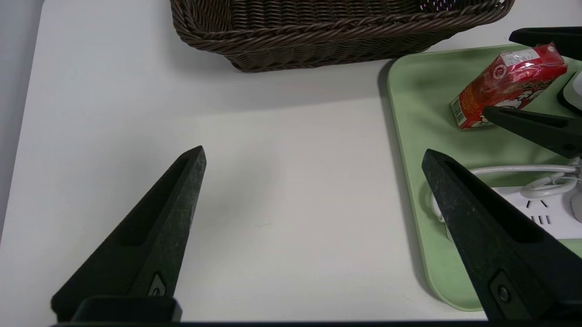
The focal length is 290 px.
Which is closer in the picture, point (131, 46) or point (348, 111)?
point (348, 111)

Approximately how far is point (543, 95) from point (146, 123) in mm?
449

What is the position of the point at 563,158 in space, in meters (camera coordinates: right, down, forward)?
(0.284, -0.007, 0.302)

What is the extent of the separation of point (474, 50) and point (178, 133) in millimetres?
349

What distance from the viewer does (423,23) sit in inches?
9.51

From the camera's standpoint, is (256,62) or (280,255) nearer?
(280,255)

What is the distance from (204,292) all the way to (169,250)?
8.92 inches

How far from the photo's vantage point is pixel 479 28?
13.90 inches

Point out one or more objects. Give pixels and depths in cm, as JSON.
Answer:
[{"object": "desk", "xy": [291, 272], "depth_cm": 28.4}]

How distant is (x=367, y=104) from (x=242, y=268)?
0.726ft

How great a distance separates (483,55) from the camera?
33.5 cm

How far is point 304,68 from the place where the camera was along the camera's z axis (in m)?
0.347

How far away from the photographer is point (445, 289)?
271 mm

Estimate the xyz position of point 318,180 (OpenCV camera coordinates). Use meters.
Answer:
(0.030, 0.016, 0.309)

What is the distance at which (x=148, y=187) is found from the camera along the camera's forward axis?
315 millimetres

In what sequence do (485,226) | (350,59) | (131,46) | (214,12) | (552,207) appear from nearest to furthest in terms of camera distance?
(485,226) < (552,207) < (214,12) < (350,59) < (131,46)

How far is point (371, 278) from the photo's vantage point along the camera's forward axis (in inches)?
11.01

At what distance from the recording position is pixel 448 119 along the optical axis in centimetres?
32.0
